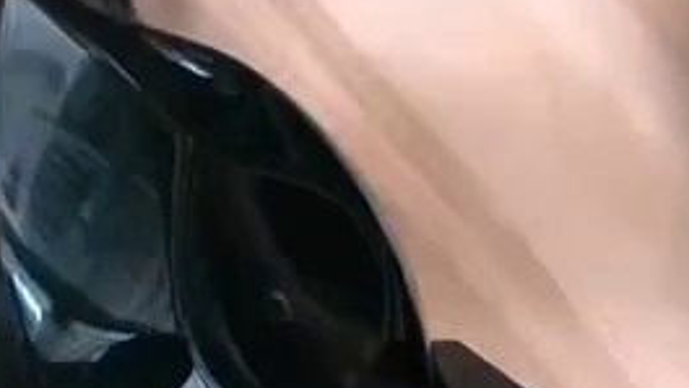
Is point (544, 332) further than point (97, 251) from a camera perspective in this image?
Yes

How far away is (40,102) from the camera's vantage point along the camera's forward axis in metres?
0.130

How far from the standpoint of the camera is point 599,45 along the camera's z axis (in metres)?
0.188

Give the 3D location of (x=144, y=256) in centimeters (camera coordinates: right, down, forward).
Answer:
(-2.9, 0.9, 12.1)

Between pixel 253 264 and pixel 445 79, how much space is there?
99 mm

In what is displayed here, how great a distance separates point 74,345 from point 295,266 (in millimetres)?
42

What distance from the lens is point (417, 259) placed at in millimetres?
206

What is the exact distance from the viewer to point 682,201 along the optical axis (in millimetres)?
187

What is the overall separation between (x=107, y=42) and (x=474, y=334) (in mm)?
118

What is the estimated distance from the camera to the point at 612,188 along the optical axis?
0.191 m

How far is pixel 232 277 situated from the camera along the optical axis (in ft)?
0.379

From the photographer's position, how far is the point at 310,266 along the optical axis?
0.368 feet

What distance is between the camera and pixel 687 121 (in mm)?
184

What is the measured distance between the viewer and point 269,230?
0.114 metres

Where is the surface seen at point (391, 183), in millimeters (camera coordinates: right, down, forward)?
(11, -2, 206)

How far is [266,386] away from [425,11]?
0.372ft

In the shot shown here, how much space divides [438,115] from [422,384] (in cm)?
11.9

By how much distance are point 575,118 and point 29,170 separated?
118 mm

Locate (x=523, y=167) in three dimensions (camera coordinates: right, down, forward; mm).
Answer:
(42, -6, 196)
